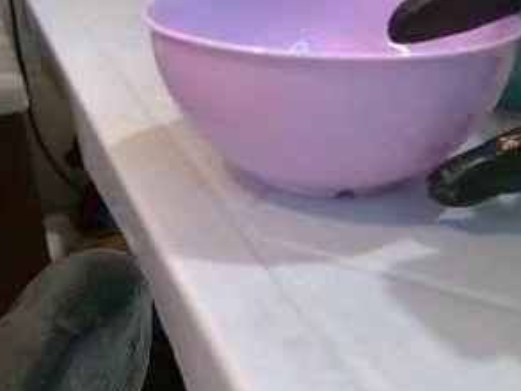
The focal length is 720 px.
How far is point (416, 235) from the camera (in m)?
0.26
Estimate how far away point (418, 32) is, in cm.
28.9
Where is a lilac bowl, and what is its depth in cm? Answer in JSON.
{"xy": [287, 73], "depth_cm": 22.7}
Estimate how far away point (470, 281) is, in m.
0.24
